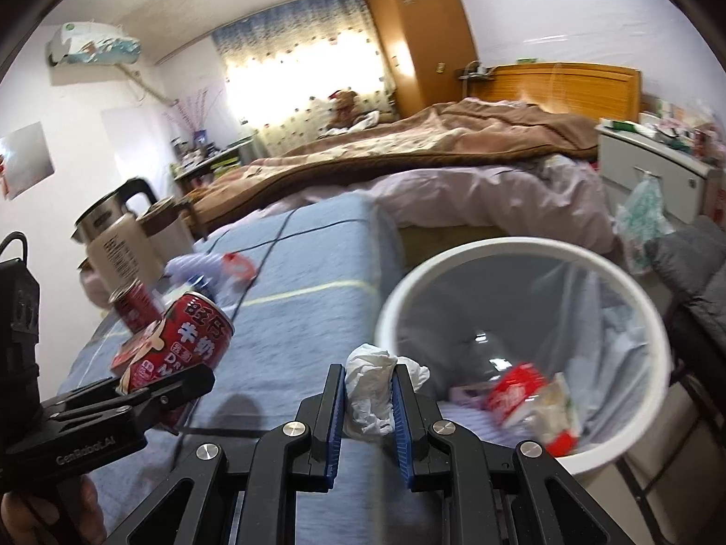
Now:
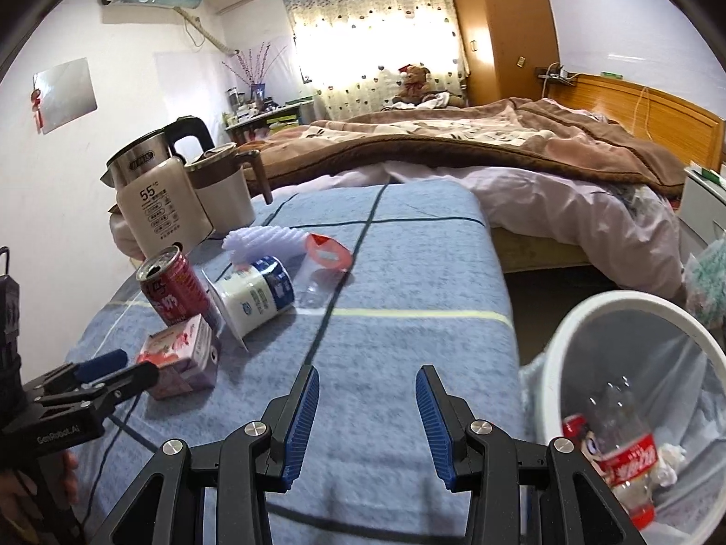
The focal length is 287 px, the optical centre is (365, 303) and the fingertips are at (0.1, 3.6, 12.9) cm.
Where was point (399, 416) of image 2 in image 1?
[275, 357]
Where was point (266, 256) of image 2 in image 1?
[196, 274]
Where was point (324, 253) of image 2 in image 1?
[236, 266]
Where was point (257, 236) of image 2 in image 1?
[188, 260]
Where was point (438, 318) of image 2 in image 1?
[308, 292]
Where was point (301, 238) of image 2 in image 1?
[221, 258]
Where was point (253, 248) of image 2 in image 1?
[186, 269]
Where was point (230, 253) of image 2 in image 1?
[172, 276]
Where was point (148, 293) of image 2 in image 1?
[118, 309]
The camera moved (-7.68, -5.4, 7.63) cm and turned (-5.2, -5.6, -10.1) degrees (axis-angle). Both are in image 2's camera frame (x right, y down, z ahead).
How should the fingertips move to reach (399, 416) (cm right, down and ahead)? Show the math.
In image 1: (275, 357)
Lens distortion: too large to triangulate
Depth by eye ≈ 15.7 cm
Right of the camera ≈ 2.0 cm
Down from the camera ≈ 6.6 cm
Offset = (right, down, depth) - fingertips = (2.0, 6.6, 15.7) - (0.1, 3.6, 12.9) = (1.9, 3.0, 2.8) cm
Is that point where the fingertips would close? no
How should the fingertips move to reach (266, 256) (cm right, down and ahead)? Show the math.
In image 1: (196, 274)
Lens distortion: too large to triangulate
Depth by eye ≈ 23.2 cm
Right of the camera ≈ -8.5 cm
Down from the camera ≈ -4.0 cm
Offset = (right, down, depth) - fingertips = (-8.5, -4.0, 23.2) - (0.1, 3.6, 12.9) = (-8.6, -7.6, 10.3) cm
Is that point where the fingertips would close? no
